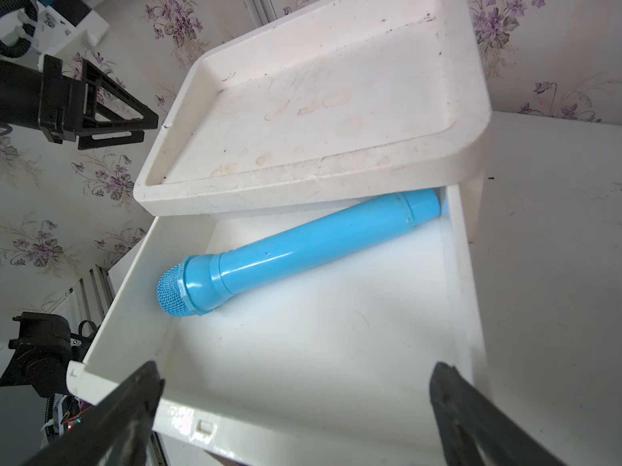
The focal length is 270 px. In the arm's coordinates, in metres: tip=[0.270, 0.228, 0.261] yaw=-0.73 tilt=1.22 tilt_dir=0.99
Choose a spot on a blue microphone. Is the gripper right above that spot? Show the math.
Blue microphone: pixel (209, 278)
Where the gripper would land: (387, 447)
Gap right in the image ≈ -0.096 m
Gap up in the image ≈ 0.090 m
Image right, in the arm's axes = (cos(yaw), sin(yaw)) = (cos(-0.73), sin(-0.73)) = (0.745, -0.667)
Image up, in the arm's axes = (-sin(yaw), cos(yaw)) = (0.667, 0.745)
Move = gap right × image right + gap up × image up = -0.096 × (0.745, -0.667) + 0.090 × (0.667, 0.745) = (-0.011, 0.131) m
Target = tip + move = (0.270, 0.228) + (-0.011, 0.131) = (0.259, 0.359) m
Distance to move = √((-0.011)² + 0.131²) = 0.131 m
Lined up (within 0.02 m)? 0.131 ≥ 0.02, so no
